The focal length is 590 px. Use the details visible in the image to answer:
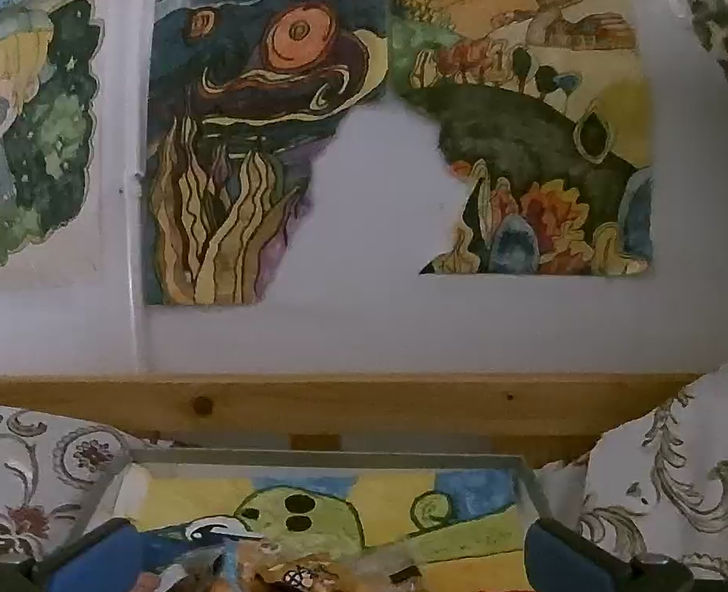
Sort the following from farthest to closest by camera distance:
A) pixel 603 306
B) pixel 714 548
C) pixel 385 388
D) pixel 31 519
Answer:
pixel 603 306
pixel 385 388
pixel 31 519
pixel 714 548

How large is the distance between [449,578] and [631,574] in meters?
0.342

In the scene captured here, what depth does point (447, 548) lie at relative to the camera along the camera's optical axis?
0.419 metres

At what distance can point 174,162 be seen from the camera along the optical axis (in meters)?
0.601

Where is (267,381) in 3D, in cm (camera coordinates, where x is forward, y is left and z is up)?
(54.1, 8.9, -7.9)

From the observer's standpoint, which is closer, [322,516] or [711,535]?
[711,535]

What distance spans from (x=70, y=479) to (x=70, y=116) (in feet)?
1.354

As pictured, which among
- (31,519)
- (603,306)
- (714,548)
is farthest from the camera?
(603,306)

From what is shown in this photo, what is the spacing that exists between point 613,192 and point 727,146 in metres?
0.156

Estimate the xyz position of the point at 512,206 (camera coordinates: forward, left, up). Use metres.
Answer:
(0.579, -0.148, 0.092)

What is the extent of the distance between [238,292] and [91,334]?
0.605 ft

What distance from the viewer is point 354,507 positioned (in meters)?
0.462

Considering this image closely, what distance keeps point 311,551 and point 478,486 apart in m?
0.154

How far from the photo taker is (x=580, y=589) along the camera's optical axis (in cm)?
9.3

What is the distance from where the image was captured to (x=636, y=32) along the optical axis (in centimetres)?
54.8

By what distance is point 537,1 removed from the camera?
0.557 m

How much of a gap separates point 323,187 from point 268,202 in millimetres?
59

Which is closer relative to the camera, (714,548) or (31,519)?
(714,548)

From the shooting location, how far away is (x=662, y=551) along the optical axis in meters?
0.325

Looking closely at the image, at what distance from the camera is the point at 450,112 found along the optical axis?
57.3 cm

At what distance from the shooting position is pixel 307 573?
13.17 inches

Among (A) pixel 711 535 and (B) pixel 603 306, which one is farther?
(B) pixel 603 306

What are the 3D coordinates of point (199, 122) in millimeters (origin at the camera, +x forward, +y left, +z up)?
(596, 170, 187)
